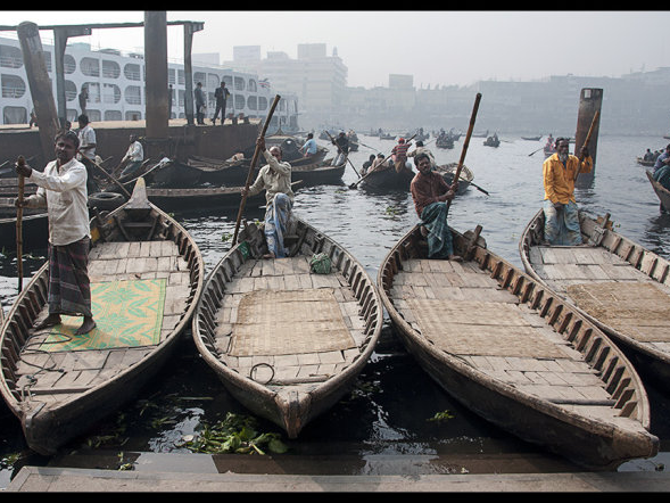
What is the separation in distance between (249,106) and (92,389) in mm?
56904

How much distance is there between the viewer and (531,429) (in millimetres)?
4545

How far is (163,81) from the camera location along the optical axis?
1928cm

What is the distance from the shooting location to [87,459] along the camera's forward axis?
4560 mm

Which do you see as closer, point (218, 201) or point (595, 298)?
point (595, 298)

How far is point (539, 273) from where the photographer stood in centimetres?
792

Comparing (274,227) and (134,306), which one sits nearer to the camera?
(134,306)

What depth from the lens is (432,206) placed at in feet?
28.6

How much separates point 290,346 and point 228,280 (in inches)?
90.9

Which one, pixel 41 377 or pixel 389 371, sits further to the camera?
pixel 389 371

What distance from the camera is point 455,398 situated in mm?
5516

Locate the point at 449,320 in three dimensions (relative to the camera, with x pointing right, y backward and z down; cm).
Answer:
(137, -634, 82)

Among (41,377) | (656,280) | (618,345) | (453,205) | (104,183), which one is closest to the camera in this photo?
(41,377)

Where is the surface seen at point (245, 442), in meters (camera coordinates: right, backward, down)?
(-0.82, -4.85, 1.74)

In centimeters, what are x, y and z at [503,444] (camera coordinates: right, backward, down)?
(158, -500, 181)

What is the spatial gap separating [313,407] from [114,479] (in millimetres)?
1601

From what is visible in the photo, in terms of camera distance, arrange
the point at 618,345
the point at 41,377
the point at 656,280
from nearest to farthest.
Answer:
1. the point at 41,377
2. the point at 618,345
3. the point at 656,280

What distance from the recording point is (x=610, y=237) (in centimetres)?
883

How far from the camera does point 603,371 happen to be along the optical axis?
507cm

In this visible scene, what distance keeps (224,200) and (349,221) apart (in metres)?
3.92

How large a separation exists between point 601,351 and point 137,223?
306 inches

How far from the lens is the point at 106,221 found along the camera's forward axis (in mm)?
9206

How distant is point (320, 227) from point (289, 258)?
7850mm
